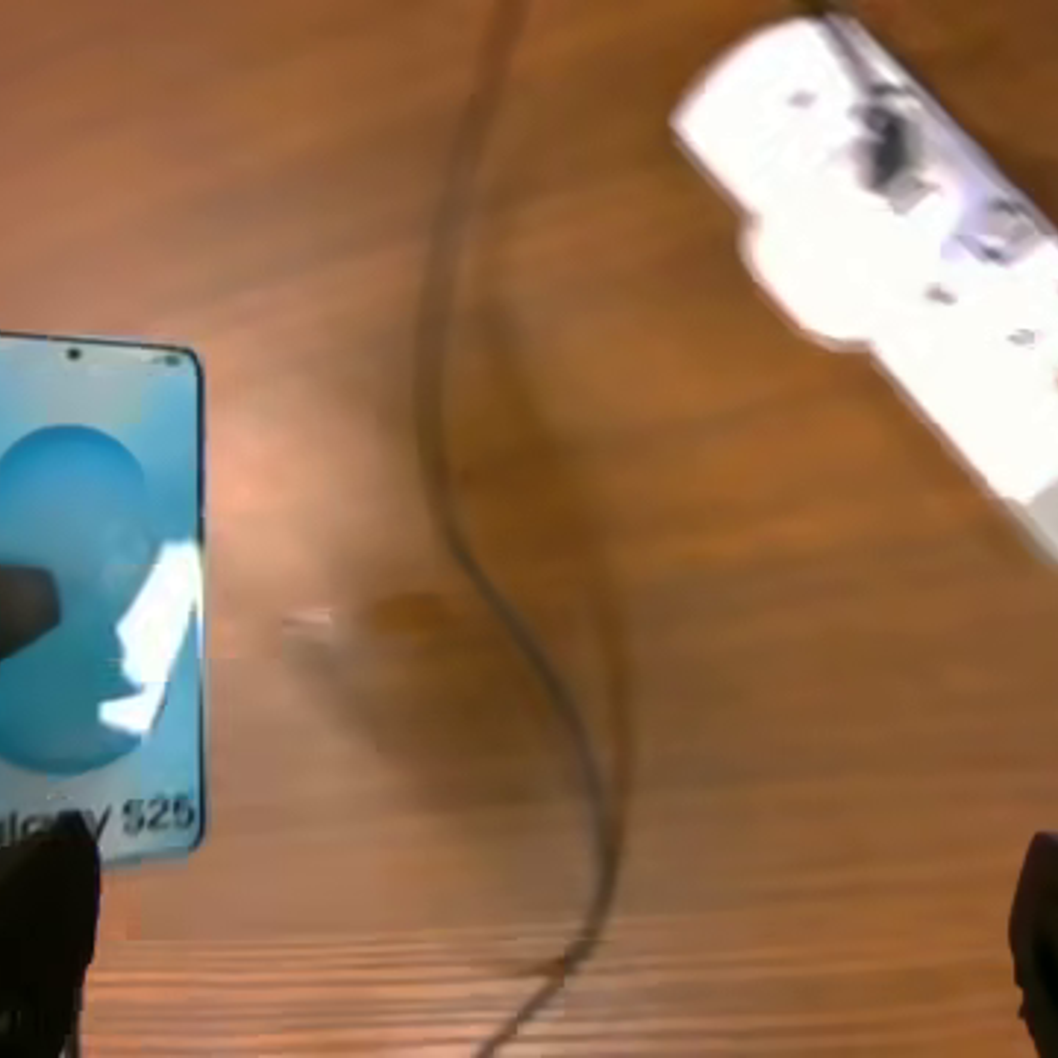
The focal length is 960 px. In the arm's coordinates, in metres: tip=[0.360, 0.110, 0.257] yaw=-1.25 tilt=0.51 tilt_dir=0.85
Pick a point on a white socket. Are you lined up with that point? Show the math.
White socket: pixel (947, 280)
Spot straight below the gripper: (753, 625)
Gap right in the picture ≈ 0.063 m
Gap up in the picture ≈ 0.115 m
Picture right, in the arm's axes = (cos(yaw), sin(yaw)) = (cos(-1.25), sin(-1.25)) = (0.315, -0.949)
Picture up, in the arm's axes = (-sin(yaw), cos(yaw)) = (0.949, 0.315)
Move = gap right × picture right + gap up × picture up = 0.063 × (0.315, -0.949) + 0.115 × (0.949, 0.315) = (0.129, -0.024) m
New position = tip + move = (0.360, 0.110) + (0.129, -0.024) = (0.489, 0.086) m
Distance to move = √(0.129² + (-0.024)²) = 0.131 m
Lined up (within 0.02 m)? 0.131 ≥ 0.02, so no
